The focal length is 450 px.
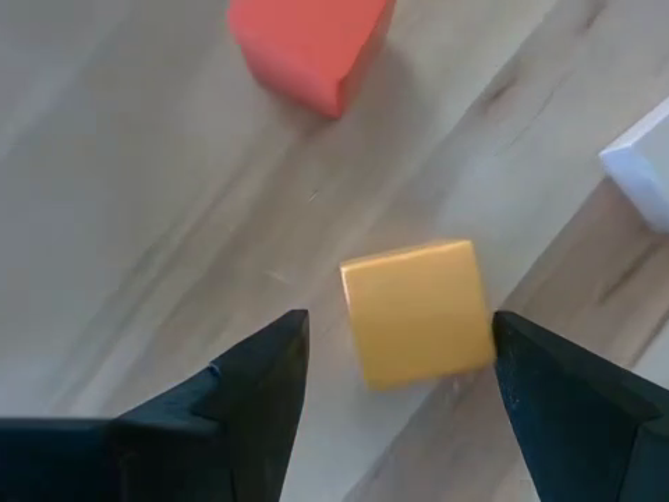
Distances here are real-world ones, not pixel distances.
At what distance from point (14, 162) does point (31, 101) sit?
1.8cm

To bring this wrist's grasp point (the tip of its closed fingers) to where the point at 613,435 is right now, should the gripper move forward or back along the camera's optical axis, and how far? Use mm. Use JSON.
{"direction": "back", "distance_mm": 48}

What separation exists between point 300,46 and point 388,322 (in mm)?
64

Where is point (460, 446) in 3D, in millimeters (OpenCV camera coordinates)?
(37, 58, 130)

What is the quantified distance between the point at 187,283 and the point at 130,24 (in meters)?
0.07

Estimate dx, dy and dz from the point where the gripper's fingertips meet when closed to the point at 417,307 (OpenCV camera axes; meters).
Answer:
(0.001, -0.007, -0.008)

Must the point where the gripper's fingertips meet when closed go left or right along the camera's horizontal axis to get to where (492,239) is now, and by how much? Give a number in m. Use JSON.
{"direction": "right", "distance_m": 0.029}

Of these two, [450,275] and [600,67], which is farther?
[600,67]

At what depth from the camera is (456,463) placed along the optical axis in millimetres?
130

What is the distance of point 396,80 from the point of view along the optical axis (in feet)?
0.43

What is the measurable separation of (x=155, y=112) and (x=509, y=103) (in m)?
0.10

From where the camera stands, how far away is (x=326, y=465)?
0.427ft

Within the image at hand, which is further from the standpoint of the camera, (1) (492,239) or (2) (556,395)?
(1) (492,239)

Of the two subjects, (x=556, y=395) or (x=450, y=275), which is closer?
(x=556, y=395)

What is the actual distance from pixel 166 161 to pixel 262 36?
0.158 feet

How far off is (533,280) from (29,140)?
149mm

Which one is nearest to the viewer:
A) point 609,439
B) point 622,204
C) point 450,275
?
point 609,439

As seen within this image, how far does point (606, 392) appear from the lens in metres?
0.06

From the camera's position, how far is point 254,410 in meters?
0.07

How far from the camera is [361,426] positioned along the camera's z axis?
0.427 feet

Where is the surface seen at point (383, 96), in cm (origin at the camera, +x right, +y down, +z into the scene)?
(1.5, -4.5, 13.1)

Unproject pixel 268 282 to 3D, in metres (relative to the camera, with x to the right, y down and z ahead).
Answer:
(-0.019, 0.009, 0.131)

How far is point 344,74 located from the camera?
101 millimetres

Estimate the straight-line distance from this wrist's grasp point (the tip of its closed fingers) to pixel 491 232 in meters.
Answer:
0.04

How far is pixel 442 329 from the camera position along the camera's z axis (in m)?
0.10

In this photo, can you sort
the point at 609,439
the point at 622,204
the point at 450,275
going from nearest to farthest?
1. the point at 609,439
2. the point at 450,275
3. the point at 622,204

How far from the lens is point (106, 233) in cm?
13.1
